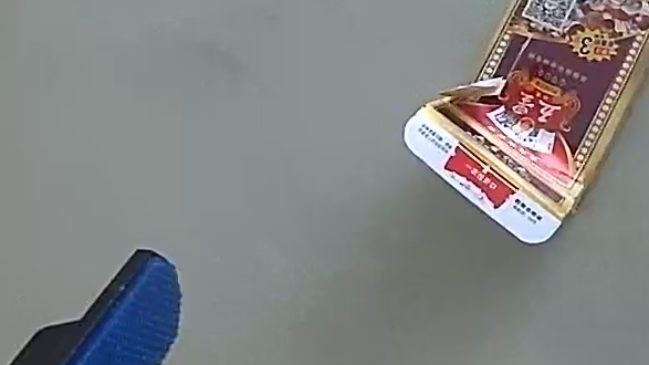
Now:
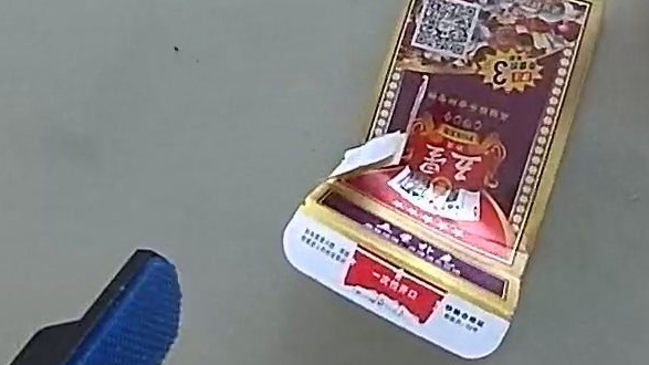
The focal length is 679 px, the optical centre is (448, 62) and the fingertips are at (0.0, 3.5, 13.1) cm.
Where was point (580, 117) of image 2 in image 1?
[642, 91]
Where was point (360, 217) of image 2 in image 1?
[463, 127]
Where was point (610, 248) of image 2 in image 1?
out of view
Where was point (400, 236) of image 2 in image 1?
[491, 146]
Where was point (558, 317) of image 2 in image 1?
[600, 242]
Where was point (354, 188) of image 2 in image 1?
[461, 110]
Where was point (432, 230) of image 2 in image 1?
[515, 151]
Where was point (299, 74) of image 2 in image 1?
[426, 28]
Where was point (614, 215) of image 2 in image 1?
out of view
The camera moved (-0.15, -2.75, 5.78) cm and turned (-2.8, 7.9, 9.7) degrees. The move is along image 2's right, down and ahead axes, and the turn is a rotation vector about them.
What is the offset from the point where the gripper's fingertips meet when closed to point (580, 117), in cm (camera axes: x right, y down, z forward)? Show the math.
Same point in image 1: (642, 91)
Lens distortion: small
With the camera's turn undone = (642, 91) rotated by (2.8, -7.9, -9.7) degrees = (544, 33)
Disparity in y = 33 − 117 = -84 px
Pixels from centre = 33 − 62 = -29 px
Depth = (focal length × move down − pixels from centre × move ahead) ÷ disparity = (679 × (-2.75) − (-29) × 5.78) ÷ (-84) = (-1867.25 − (-167.62)) ÷ (-84) = -1699.63 ÷ (-84) = 20.2 cm
Right of the camera = (x − centre x) × depth ÷ focal length = (580 − 448) × 20.2 ÷ 679 = 3.9 cm
Down from the camera = (y − centre y) × depth ÷ focal length = (117 − 62) × 20.2 ÷ 679 = 1.6 cm
From the fingertips = (right, down, depth) − fingertips = (3.9, 1.6, 20.2) − (0.0, 3.5, 13.1) = (3.9, -1.9, 7.1) cm
Would closing now pinch that exact spot? no
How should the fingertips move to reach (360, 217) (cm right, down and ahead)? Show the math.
Same point in image 1: (463, 127)
Lens distortion: small
With the camera's turn undone = (463, 127) rotated by (2.8, -7.9, -9.7) degrees = (378, 98)
Disparity in y = 98 − 217 = -119 px
Pixels from centre = 98 − 62 = 36 px
Depth = (focal length × move down − pixels from centre × move ahead) ÷ disparity = (679 × (-2.75) − 36 × 5.78) ÷ (-119) = (-1867.25 − 208.08) ÷ (-119) = -2075.33 ÷ (-119) = 17.4 cm
Right of the camera = (x − centre x) × depth ÷ focal length = (360 − 448) × 17.4 ÷ 679 = -2.3 cm
Down from the camera = (y − centre y) × depth ÷ focal length = (217 − 62) × 17.4 ÷ 679 = 4.0 cm
From the fingertips = (right, down, depth) − fingertips = (-2.3, 4.0, 17.4) − (0.0, 3.5, 13.1) = (-2.3, 0.5, 4.3) cm
Would closing now pinch that exact spot? no
